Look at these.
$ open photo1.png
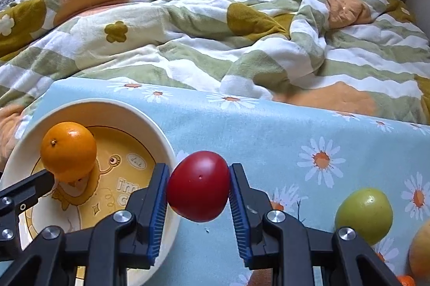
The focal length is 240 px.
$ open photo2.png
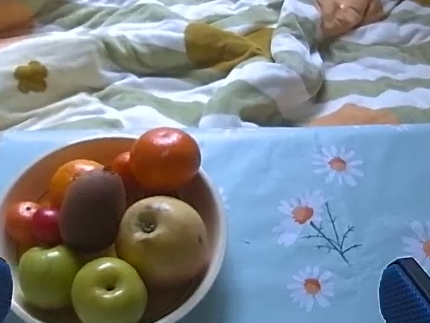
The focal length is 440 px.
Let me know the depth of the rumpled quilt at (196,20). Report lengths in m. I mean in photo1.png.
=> 0.600m.
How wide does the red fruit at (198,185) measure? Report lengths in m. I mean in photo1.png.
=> 0.028m.
